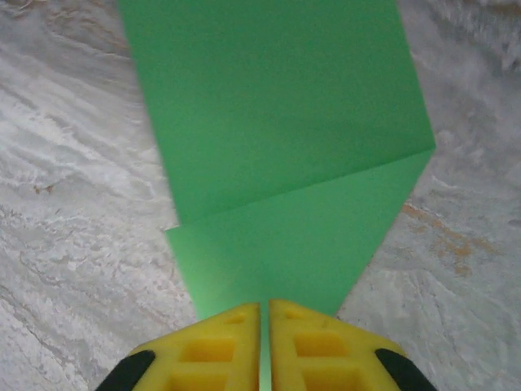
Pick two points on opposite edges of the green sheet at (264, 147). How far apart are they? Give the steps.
True size ≈ 10.3 cm
Edges: (165, 169), (425, 114)
Size in pixels = √((425 − 165)² + (169 − 114)²) = 266 px
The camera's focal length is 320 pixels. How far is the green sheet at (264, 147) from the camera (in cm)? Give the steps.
Distance = focal length × true size / size in pixels = 320 × 10.3 / 266 = 12.4 cm
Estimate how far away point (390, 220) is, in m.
0.113
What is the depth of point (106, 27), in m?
0.142
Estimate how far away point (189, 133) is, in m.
0.130
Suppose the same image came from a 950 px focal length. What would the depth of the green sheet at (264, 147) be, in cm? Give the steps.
Distance = focal length × true size / size in pixels = 950 × 10.3 / 266 = 36.8 cm
